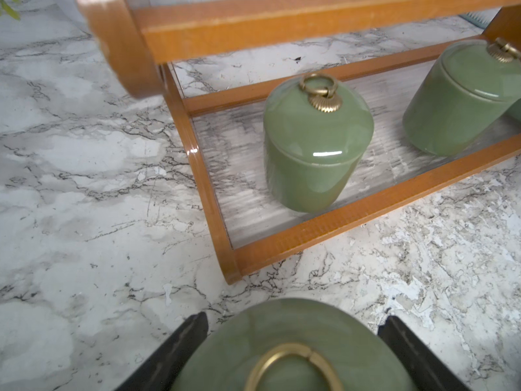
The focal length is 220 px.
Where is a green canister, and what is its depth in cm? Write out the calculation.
Pixel: (476, 79)
Endpoints: (434, 63), (489, 124)
Span in the image = sqrt((489 - 434)**2 + (124 - 63)**2) = 82 px
Actual span ~ 7.0 cm
Distance = focal length * actual span / span in the image = 220 * 7.0 / 82 = 18.8 cm
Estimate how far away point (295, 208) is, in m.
0.186
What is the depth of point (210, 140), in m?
0.235
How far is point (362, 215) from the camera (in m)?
0.197
